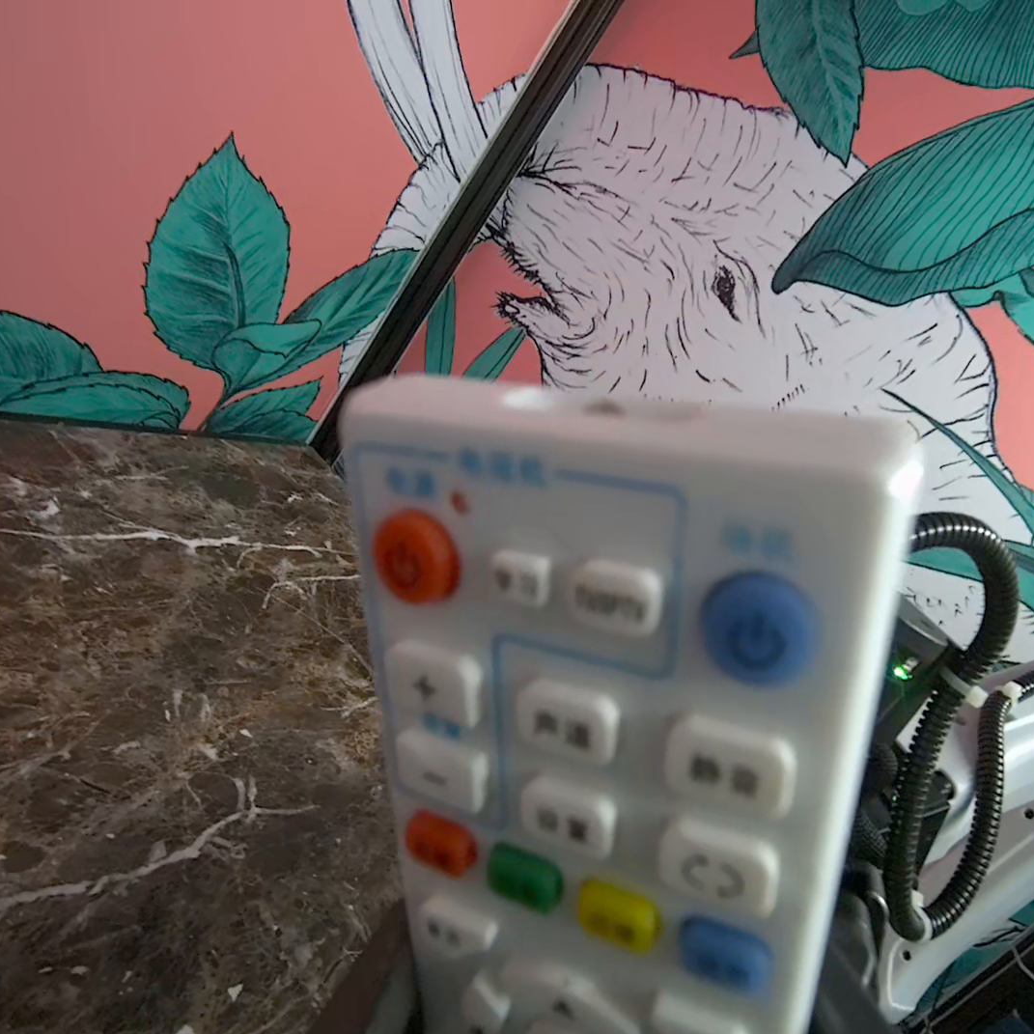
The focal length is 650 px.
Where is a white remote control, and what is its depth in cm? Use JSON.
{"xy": [629, 569], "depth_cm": 5.3}
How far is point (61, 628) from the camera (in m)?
0.42
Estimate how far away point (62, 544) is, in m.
0.47
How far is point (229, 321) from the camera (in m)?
0.68
